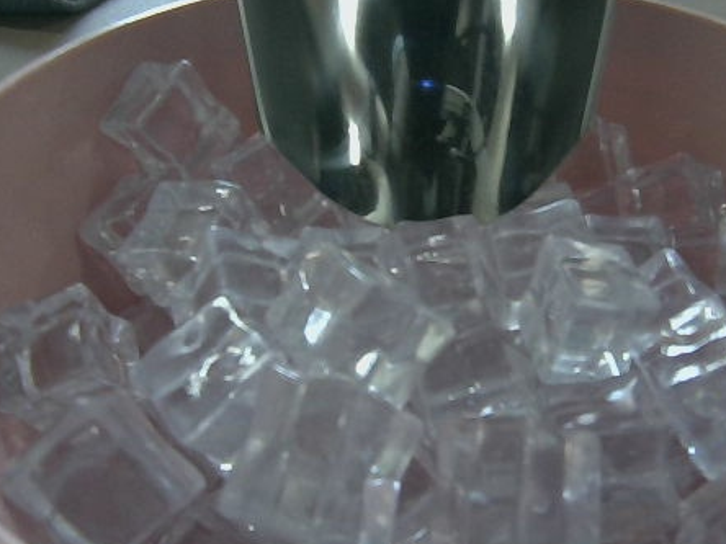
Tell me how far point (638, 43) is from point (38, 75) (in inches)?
6.03

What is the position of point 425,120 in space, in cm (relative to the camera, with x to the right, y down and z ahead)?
(1.1, -2.8, 13.8)

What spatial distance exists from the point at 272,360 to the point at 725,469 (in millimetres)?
80

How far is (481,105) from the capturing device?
5.41 inches

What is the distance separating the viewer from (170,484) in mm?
123

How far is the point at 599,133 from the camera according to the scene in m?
0.21

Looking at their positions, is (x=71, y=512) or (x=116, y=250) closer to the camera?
(x=71, y=512)

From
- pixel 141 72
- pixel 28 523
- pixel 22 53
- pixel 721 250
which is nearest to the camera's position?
pixel 28 523

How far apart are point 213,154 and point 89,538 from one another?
12.0 cm

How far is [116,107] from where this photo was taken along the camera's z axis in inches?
7.82

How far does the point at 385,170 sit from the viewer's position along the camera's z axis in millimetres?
144

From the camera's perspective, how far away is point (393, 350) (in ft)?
0.47

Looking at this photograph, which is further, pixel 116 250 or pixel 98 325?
pixel 116 250

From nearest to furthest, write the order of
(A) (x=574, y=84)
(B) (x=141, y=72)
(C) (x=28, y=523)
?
1. (C) (x=28, y=523)
2. (A) (x=574, y=84)
3. (B) (x=141, y=72)

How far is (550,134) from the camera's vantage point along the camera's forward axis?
149 mm

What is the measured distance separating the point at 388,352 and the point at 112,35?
113mm

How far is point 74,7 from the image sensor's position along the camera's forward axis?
0.43 metres

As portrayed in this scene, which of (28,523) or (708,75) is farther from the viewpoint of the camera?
(708,75)

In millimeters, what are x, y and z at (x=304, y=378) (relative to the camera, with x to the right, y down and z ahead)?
(-10, 19, 138)

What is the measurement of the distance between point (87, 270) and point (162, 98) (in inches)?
1.96

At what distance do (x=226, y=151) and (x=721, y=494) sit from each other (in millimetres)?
151

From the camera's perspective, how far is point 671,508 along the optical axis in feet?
0.38

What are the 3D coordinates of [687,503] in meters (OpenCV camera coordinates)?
(0.051, 0.036, 0.117)
